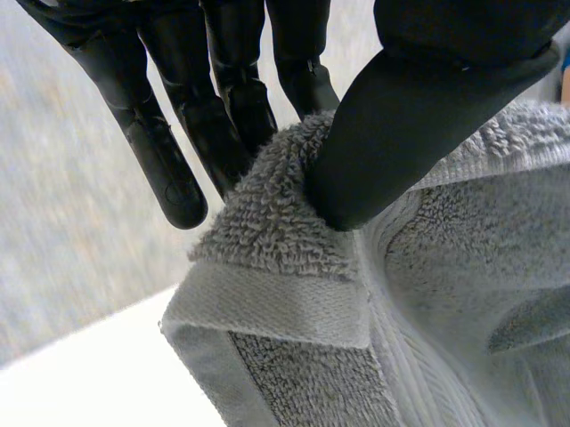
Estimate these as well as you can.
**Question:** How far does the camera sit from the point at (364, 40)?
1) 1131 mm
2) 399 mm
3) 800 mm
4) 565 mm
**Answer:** 3) 800 mm

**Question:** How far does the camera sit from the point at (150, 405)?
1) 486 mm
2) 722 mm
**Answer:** 1) 486 mm

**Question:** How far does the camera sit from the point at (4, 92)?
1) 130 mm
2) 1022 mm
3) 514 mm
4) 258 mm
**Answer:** 3) 514 mm

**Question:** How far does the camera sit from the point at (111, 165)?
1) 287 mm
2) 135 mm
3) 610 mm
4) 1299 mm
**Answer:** 3) 610 mm

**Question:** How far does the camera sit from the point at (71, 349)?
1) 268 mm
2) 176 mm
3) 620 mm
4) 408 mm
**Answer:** 3) 620 mm

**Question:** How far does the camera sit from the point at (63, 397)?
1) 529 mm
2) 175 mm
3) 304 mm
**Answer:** 1) 529 mm

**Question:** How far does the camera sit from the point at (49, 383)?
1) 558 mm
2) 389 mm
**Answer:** 1) 558 mm

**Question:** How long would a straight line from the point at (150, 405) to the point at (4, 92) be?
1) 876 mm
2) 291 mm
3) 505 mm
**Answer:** 3) 505 mm

